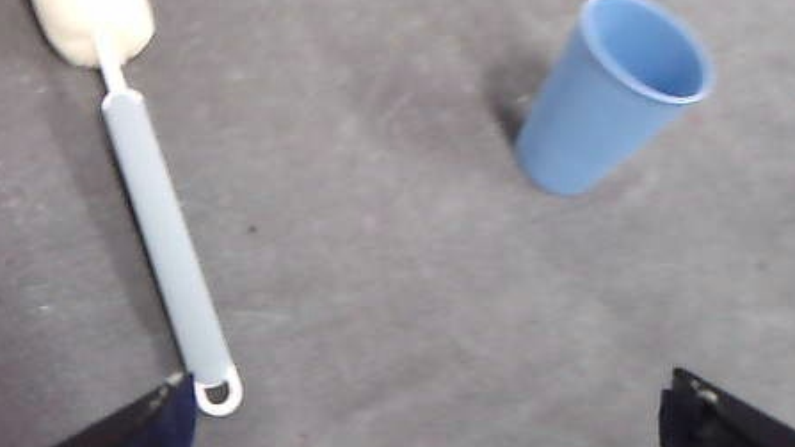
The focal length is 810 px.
Tapping the handle on its left side as the camera sees it: will that move the handle away from the cup? Format: JSON

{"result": "no"}

Want the handle closer to the image centre? Push it from which side, right or left? Format: JSON

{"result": "left"}

Would the centre of the photo get closer to the cup if the cup were nudged slightly leftward? Format: JSON

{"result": "yes"}

